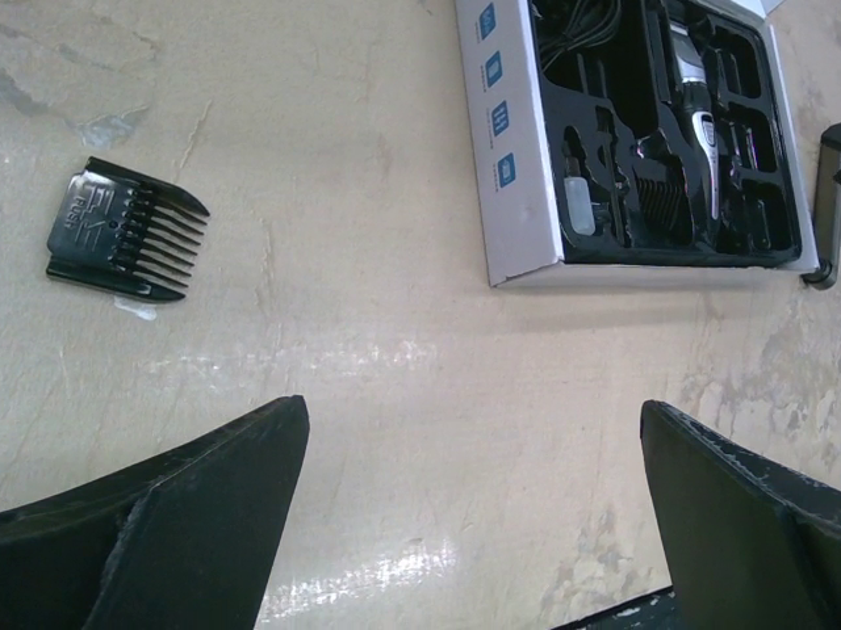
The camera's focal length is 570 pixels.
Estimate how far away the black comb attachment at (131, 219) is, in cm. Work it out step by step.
Physical size ≈ 4.8 cm
Edge pixels: (109, 290), (145, 175)
Size in the image = √((145 - 109)² + (290 - 175)²) = 121 px
Distance = focal length × physical size / size in the image = 570 × 4.8 / 121 = 22.6 cm
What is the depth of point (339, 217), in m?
0.281
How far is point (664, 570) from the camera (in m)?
0.374
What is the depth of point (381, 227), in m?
0.294
